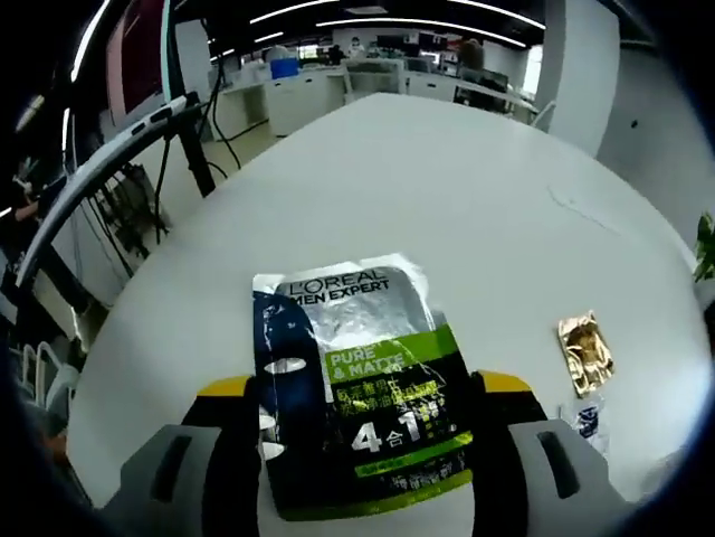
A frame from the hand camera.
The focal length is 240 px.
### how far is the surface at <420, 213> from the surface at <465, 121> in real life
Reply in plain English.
A straight line from the surface at <465, 121> to the surface at <420, 213> would be 18.3 inches long.

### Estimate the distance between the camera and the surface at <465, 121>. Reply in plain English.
The distance between the lens and the surface at <465, 121> is 19.0 inches.

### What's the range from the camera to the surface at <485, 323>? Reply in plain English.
Measured from the camera, the surface at <485, 323> is 5.7 inches away.

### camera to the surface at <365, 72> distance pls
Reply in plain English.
The camera is separated from the surface at <365, 72> by 48.7 inches.

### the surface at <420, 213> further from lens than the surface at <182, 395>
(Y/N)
Y.

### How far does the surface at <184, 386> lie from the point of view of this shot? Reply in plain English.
The z-distance from the camera to the surface at <184, 386> is 4.5 inches.

